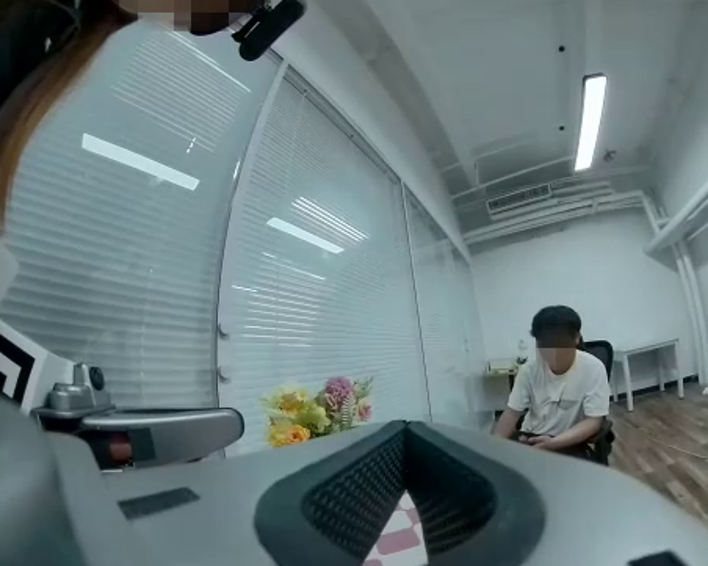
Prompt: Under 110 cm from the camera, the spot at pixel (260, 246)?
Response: yes

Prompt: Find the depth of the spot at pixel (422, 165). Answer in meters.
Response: Maybe 2.279 m.

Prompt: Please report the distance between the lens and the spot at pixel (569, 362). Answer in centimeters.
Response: Around 72.5 cm.

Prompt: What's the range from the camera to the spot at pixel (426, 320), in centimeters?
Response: The camera is 147.2 cm from the spot at pixel (426, 320).

